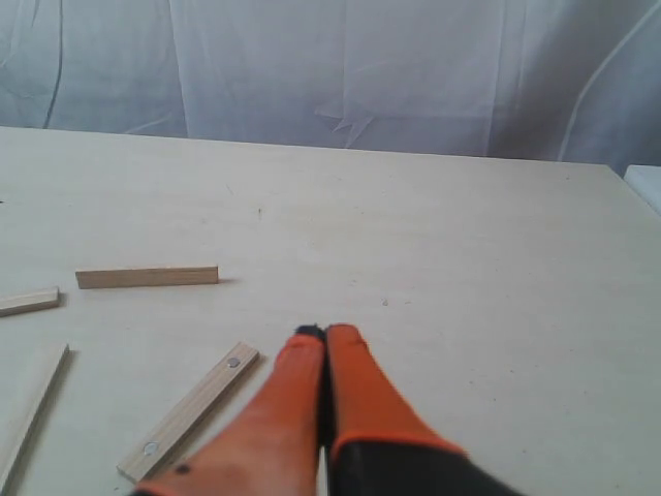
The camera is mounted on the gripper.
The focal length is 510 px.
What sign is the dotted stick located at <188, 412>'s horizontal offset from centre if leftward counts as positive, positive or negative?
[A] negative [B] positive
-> [B] positive
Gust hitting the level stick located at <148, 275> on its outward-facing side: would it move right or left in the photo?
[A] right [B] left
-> [A] right
